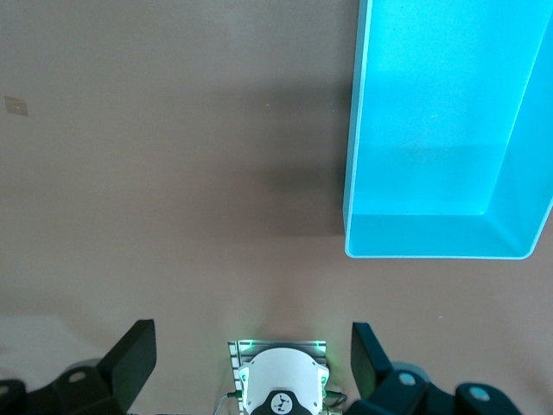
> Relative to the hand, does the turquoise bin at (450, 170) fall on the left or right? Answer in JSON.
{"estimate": "right"}
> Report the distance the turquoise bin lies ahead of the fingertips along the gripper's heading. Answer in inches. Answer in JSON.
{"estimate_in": 13}
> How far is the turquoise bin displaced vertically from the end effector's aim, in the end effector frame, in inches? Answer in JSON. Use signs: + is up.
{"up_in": 3}
